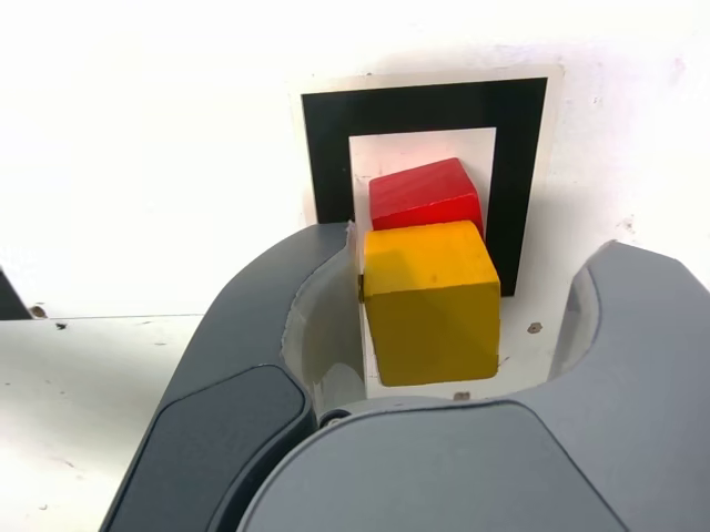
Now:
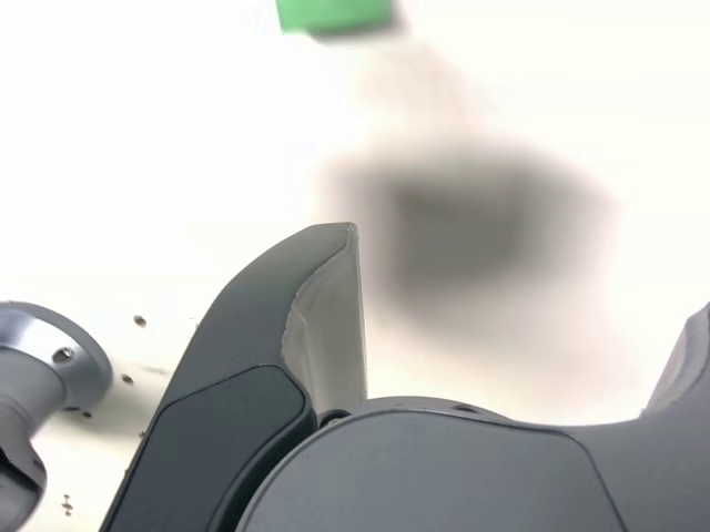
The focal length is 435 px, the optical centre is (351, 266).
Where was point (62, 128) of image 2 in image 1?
out of view
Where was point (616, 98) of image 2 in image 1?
out of view
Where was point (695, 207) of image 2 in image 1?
out of view
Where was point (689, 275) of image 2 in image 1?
out of view
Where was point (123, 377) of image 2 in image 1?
out of view
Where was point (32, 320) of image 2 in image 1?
out of view
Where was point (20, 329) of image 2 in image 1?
out of view
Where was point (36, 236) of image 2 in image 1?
out of view
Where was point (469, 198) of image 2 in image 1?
out of view
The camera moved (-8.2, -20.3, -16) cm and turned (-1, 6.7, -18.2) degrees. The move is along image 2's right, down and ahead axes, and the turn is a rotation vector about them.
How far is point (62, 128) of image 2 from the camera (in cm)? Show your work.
Match in image 1: out of view, so can't triangulate
Depth by eye ~ 23.1 cm
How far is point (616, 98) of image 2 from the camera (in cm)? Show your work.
Match in image 1: out of view, so can't triangulate
Depth by eye ~ 19.4 cm
